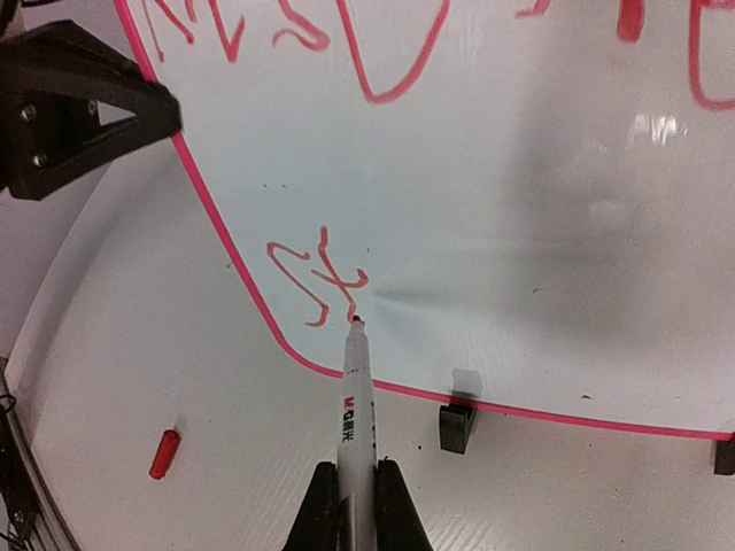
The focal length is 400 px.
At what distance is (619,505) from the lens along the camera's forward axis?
0.506 ft

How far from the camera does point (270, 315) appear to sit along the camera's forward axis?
0.666ft

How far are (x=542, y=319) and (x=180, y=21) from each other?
0.523ft

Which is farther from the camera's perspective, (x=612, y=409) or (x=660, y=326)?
(x=612, y=409)

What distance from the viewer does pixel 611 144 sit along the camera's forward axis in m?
0.081

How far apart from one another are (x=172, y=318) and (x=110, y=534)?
0.702 ft

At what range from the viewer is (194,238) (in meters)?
0.341

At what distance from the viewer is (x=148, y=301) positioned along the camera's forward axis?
1.101ft

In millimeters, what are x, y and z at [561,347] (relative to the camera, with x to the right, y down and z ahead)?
(77, 27, 136)

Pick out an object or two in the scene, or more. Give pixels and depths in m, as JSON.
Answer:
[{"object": "whiteboard", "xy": [517, 230], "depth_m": 0.111}, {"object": "marker", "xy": [354, 392], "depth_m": 0.113}]

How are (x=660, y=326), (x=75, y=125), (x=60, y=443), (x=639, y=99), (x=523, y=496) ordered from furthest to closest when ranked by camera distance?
1. (x=60, y=443)
2. (x=523, y=496)
3. (x=75, y=125)
4. (x=660, y=326)
5. (x=639, y=99)

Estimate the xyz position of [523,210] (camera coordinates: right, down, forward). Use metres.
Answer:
(0.047, -0.019, 0.106)

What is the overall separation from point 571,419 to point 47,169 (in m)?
0.262

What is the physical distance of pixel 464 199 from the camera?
0.366 ft

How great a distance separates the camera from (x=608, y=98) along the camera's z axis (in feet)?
0.244

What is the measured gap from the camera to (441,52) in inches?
3.31

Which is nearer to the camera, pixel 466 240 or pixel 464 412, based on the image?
pixel 466 240

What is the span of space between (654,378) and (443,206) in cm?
11.1
